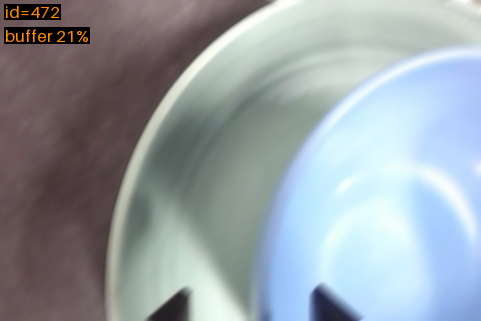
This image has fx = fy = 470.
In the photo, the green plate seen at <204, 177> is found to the left of the gripper.
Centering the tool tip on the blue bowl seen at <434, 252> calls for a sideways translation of seven centimetres right.
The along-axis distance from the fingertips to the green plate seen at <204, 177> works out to five centimetres.
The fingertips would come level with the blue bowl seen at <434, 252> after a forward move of six centimetres.
